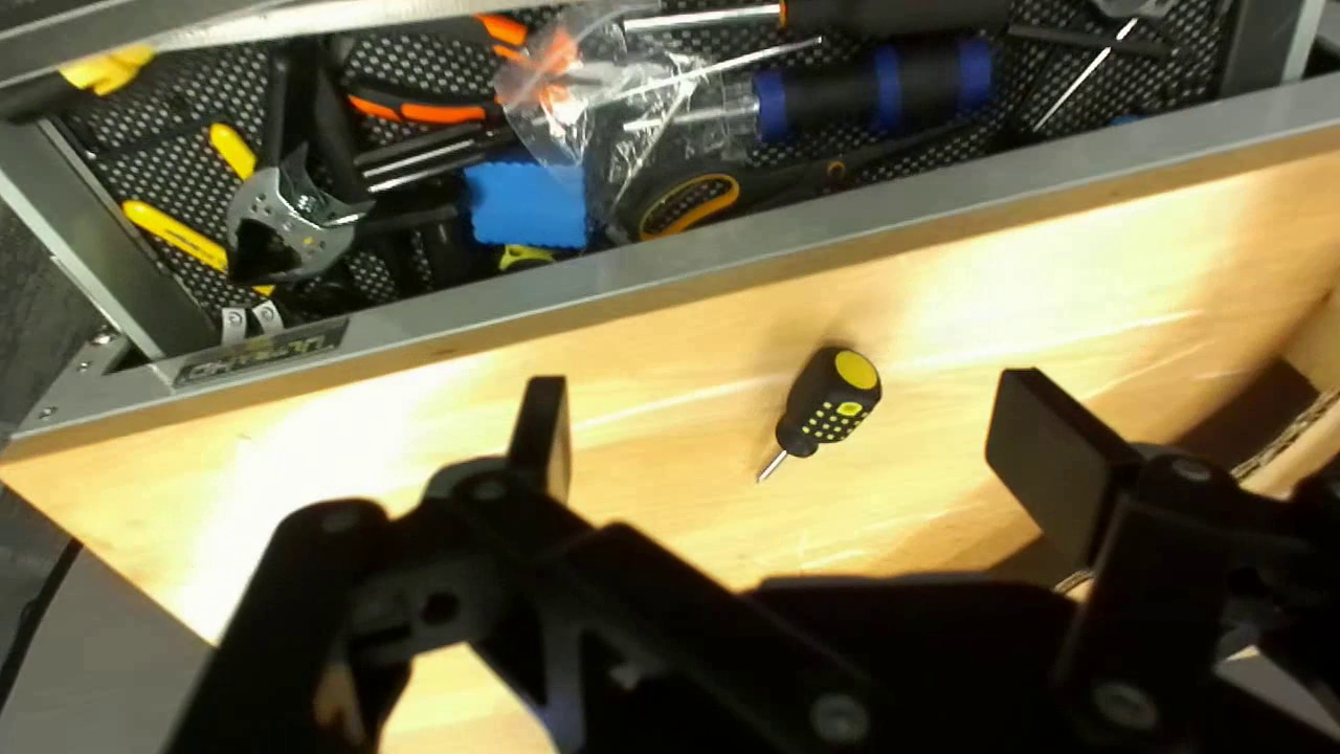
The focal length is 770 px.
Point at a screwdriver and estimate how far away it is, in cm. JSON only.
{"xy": [834, 396], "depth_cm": 40.3}
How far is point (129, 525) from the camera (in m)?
0.43
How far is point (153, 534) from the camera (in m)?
0.44
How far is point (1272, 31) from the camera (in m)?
0.48
